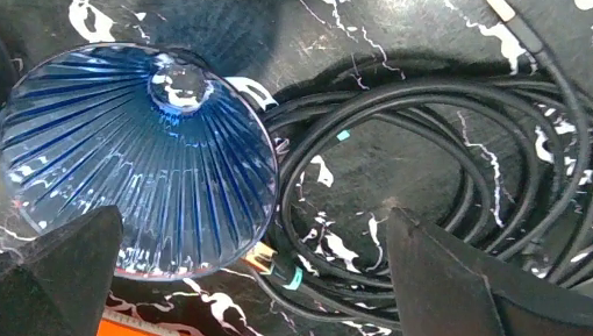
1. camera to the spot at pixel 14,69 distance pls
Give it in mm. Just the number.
231
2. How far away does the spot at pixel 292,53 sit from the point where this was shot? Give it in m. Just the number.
0.23
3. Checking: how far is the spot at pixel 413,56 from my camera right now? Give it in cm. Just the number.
23
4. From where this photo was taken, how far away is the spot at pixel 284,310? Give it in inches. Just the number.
13
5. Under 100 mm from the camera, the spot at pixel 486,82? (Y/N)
N
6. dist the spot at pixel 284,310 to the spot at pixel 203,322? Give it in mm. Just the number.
55
